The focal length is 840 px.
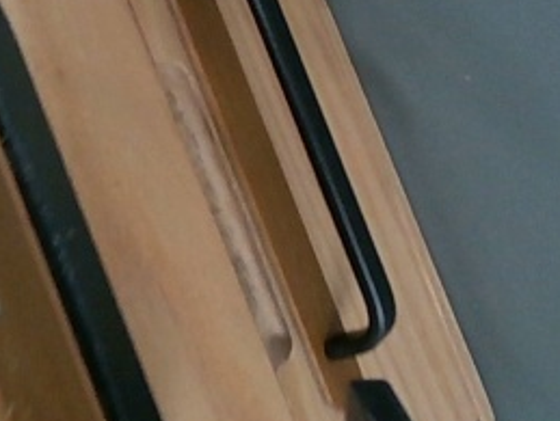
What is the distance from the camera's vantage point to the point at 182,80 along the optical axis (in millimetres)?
308

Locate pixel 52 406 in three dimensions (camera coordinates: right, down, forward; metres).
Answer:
(-0.057, 0.049, 0.209)

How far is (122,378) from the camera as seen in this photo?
0.636 feet

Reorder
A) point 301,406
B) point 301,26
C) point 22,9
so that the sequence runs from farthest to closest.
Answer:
point 301,26 → point 301,406 → point 22,9

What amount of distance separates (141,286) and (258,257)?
69 mm

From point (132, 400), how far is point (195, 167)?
122 millimetres

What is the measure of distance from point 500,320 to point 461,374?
0.034 metres

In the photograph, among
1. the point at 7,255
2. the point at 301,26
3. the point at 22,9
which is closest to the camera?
the point at 7,255

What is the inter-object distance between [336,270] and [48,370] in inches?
6.61

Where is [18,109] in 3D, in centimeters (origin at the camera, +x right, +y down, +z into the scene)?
(-6.1, -2.3, 18.6)

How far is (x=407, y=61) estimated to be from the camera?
43.3 centimetres

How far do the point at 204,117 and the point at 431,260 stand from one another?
0.610 ft

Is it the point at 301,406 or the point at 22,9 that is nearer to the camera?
the point at 22,9

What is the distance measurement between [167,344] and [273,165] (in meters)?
0.106

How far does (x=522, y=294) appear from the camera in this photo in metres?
0.443

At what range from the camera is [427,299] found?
438mm

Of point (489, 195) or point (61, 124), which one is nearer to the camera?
point (61, 124)

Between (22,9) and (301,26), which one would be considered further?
(301,26)

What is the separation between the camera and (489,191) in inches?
17.10

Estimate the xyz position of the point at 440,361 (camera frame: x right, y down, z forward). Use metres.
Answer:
(0.074, 0.071, 0.428)

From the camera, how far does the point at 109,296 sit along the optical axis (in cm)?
19.6

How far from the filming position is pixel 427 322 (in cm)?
43.0

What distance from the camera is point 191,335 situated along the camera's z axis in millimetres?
273
